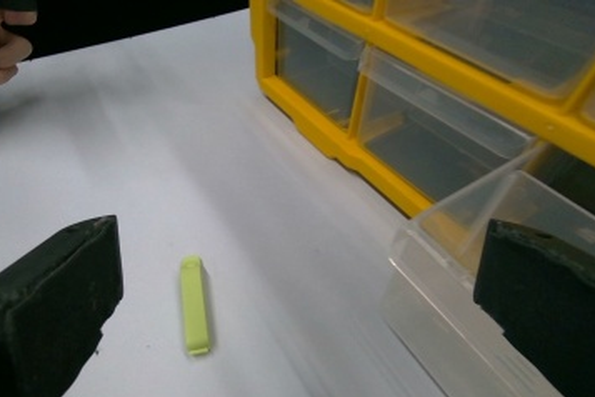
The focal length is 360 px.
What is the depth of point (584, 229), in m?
0.151
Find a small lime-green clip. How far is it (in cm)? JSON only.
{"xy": [192, 304], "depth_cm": 22.3}
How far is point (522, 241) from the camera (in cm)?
7.3
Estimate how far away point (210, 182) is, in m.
0.304
